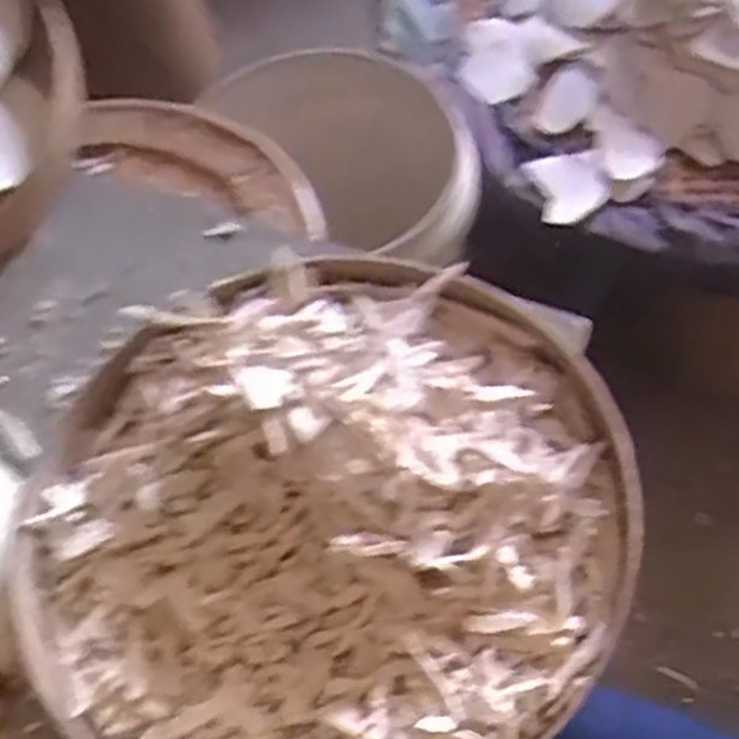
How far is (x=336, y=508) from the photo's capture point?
1.362ft

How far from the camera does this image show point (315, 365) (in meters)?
0.446

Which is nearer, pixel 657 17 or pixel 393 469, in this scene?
pixel 393 469

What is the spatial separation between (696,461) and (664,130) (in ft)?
1.222

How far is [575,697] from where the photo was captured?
37.6 cm

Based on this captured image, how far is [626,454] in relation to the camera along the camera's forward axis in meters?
0.428

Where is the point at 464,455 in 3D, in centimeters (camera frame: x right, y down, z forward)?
(4.9, 4.4, 42.5)

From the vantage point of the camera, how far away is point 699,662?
34.66 inches

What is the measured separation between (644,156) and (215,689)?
68.6 cm

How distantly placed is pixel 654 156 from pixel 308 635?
0.641 metres

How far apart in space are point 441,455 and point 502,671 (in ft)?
0.357

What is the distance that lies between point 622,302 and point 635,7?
29.4cm

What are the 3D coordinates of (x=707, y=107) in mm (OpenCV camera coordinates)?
(336, -256, 841)

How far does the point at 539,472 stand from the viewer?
42.5 centimetres

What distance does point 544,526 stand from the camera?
42.2cm

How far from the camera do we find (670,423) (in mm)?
972

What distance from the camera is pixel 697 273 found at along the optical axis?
804 mm

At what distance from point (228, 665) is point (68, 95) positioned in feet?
1.345

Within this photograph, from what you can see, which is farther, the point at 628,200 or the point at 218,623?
the point at 628,200

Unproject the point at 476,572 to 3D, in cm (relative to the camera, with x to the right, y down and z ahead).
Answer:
(5.3, 10.0, 40.6)
